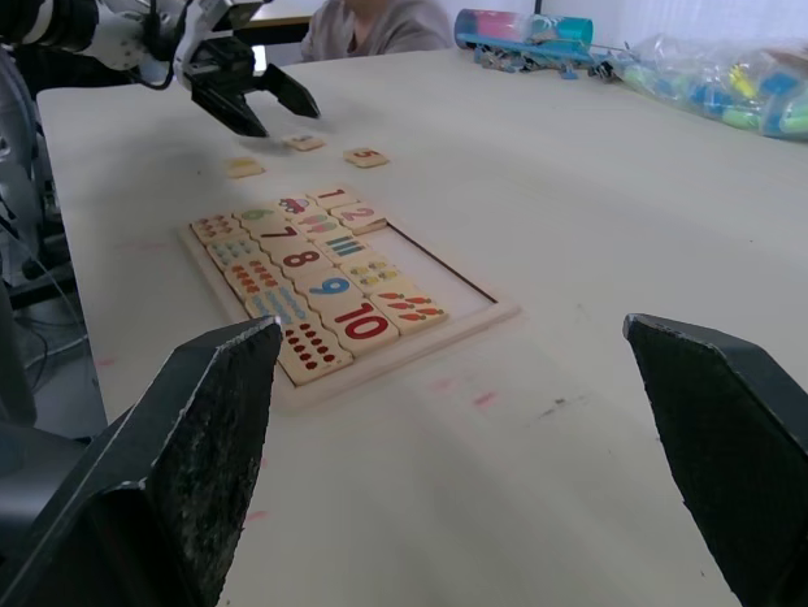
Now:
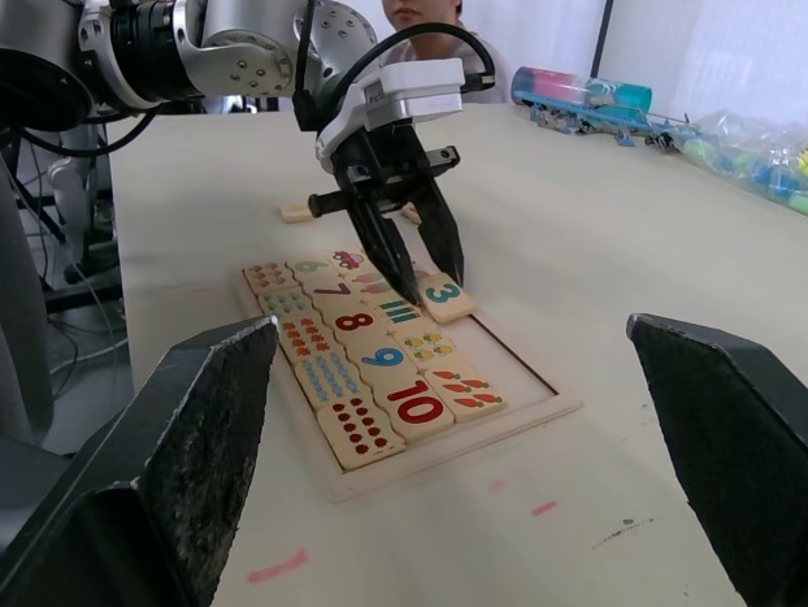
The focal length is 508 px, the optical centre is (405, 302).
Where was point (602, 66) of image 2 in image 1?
[544, 2]
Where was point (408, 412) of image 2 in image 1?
[355, 330]
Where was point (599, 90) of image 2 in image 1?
[541, 25]
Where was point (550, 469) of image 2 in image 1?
[490, 366]
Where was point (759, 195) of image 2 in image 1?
[695, 114]
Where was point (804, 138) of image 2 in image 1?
[734, 53]
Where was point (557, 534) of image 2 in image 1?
[496, 418]
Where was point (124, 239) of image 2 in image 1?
[67, 208]
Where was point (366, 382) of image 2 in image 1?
[314, 309]
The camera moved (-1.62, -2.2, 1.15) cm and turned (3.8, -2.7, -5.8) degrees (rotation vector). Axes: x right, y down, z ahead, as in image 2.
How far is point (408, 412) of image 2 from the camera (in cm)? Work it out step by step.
Same point in image 1: (355, 330)
Lens distortion: small
Without the rotation = (355, 330) rotated by (-3.8, 2.7, 5.8) degrees = (375, 360)
Disparity in y = 360 - 412 = -52 px
Pixels from centre = 360 - 302 = 58 px
Depth = (focal length * move down - pixels from centre * move ahead) / disparity = (508 * (-2.2) - 58 * 1.15) / (-52) = (-1117.6 - 66.7) / (-52) = -1184.3 / (-52) = 22.8 cm
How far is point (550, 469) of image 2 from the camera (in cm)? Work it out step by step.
Same point in image 1: (490, 366)
Lens distortion: small
Without the rotation = (490, 366) rotated by (-3.8, 2.7, 5.8) degrees = (507, 411)
Disparity in y = 411 - 469 = -58 px
Pixels from centre = 411 - 302 = 109 px
Depth = (focal length * move down - pixels from centre * move ahead) / disparity = (508 * (-2.2) - 109 * 1.15) / (-58) = (-1117.6 - 125.35) / (-58) = -1242.95 / (-58) = 21.4 cm
